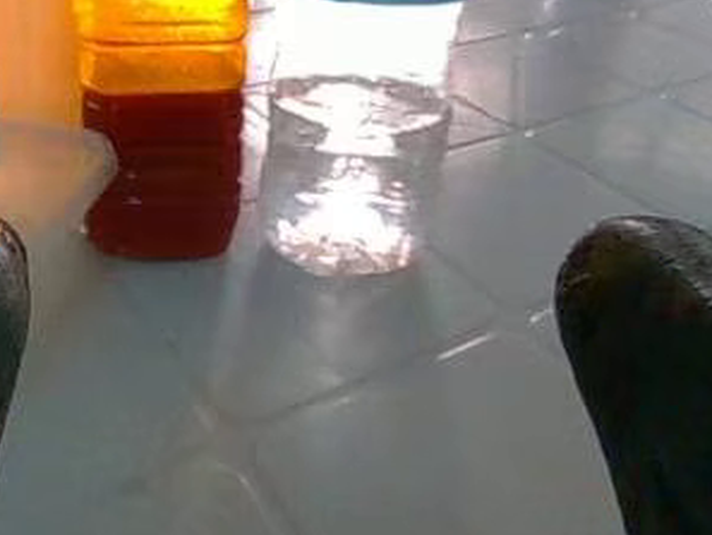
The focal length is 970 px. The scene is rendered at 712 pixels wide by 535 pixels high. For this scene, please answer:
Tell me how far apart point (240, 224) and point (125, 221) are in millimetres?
50

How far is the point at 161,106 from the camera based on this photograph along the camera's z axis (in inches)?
11.66

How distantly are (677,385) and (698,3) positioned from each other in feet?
2.210

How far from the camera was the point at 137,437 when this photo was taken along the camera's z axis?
0.782 ft

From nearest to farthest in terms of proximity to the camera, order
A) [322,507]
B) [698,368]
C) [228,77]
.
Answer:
[698,368], [322,507], [228,77]

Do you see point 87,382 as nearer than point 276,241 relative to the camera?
Yes

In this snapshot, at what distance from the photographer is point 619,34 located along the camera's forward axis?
1.971 ft

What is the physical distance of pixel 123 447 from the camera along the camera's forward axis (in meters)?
0.235

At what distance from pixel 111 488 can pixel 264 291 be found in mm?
104

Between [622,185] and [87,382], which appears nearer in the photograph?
[87,382]

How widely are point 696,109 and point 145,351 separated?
32.6 centimetres

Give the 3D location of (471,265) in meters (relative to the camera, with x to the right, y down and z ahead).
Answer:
(0.038, -0.001, 0.340)

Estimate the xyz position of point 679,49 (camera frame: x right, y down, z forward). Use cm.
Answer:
(18.5, -12.7, 58.3)

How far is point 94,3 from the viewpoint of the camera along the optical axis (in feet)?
0.931

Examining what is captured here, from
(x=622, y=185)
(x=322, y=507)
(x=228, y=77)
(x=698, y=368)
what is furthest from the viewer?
(x=622, y=185)

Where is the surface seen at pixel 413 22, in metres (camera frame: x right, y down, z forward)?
(0.017, -0.074, 0.294)

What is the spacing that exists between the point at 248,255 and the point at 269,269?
0.040 ft

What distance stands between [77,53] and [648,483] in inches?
10.52

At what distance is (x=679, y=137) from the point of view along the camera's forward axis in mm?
452

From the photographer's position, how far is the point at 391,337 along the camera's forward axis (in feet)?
0.968

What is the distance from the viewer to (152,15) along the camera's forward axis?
0.284 metres

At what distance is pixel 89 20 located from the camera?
287 millimetres
